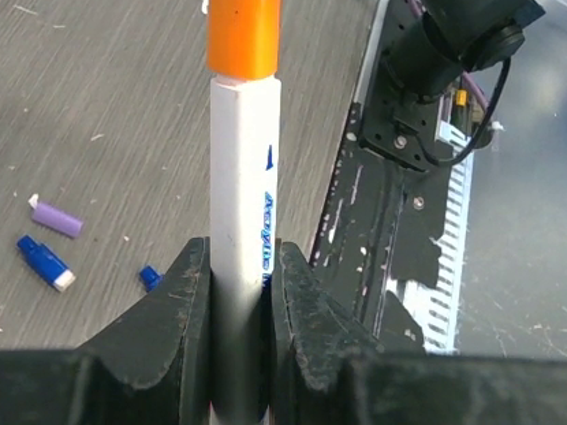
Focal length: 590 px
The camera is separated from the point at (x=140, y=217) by 0.395 m.
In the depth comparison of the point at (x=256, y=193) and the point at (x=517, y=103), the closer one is the point at (x=256, y=193).
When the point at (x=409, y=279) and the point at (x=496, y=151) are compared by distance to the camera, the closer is the point at (x=409, y=279).
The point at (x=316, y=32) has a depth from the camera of 0.537 m.
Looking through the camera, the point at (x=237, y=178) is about 0.103 m away.
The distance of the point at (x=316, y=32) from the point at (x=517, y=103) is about 0.232 m.
